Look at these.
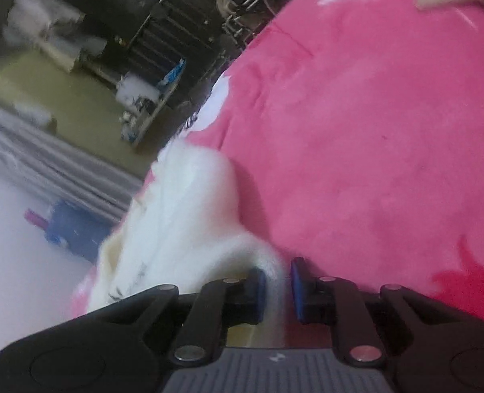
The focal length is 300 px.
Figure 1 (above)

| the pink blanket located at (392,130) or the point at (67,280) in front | the pink blanket located at (392,130) |
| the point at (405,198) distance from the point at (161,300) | 10.1 cm |
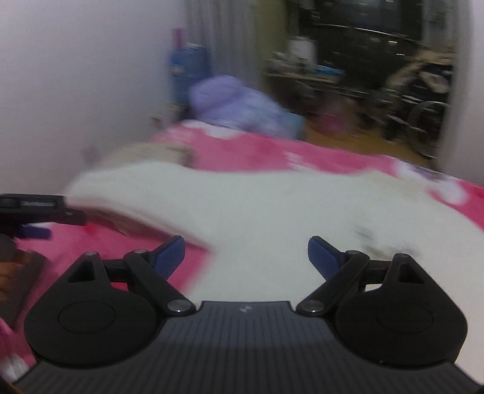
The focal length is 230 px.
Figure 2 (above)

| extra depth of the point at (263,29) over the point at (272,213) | 111.6 cm |
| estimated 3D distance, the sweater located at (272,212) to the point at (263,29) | 171.7 cm |
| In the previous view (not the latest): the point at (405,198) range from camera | 11.1 cm |
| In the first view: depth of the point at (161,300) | 7.9 cm |
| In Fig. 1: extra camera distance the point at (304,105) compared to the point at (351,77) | 3.1 cm |
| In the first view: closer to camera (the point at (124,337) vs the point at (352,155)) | the point at (124,337) |
